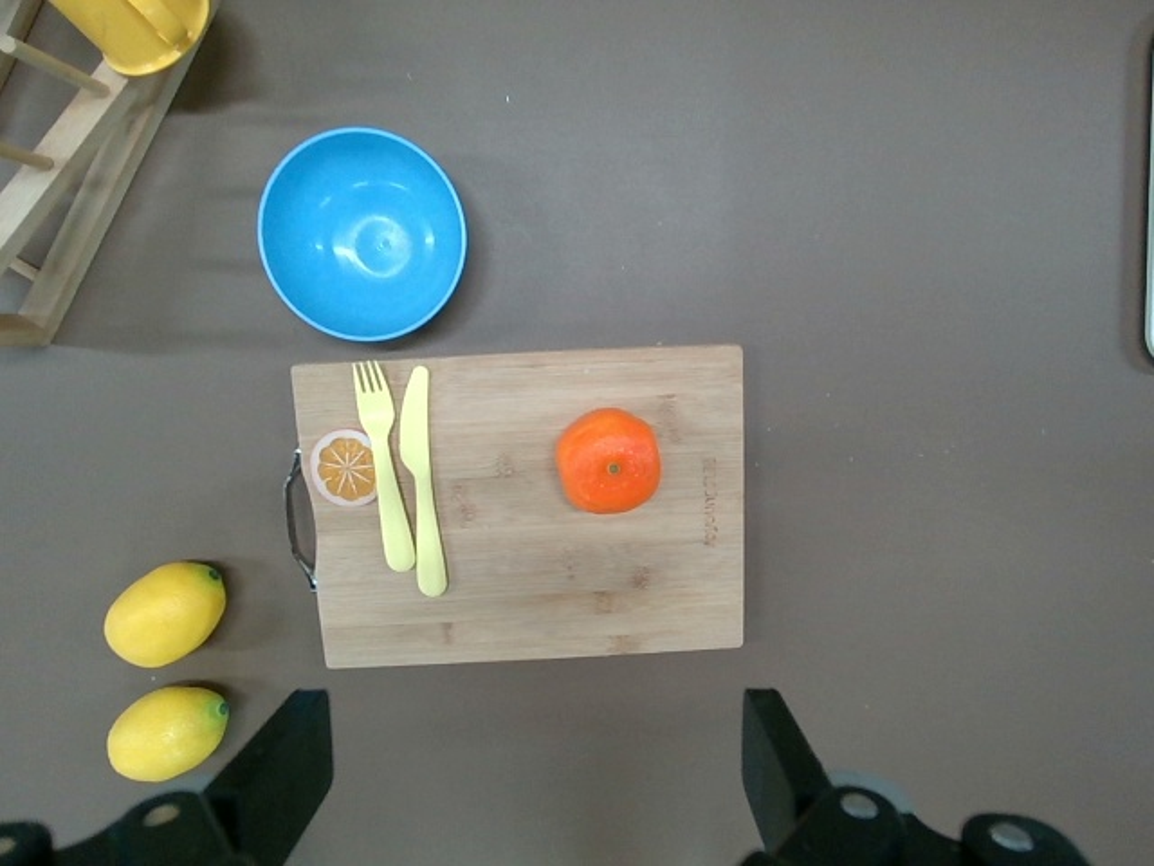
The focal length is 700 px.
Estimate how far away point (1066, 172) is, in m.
0.514
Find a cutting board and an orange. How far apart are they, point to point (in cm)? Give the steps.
Cutting board: pixel (550, 581), depth ≈ 53.8 cm
Orange: pixel (606, 455), depth ≈ 46.2 cm
Gap across the image ≈ 10.7 cm
Depth gap = 53.8 − 46.2 = 7.6 cm
Distance = √(gap across the image² + depth gap²) = √(10.7² + 7.6²) = 13.1 cm
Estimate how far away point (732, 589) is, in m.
0.543
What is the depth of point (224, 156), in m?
0.492
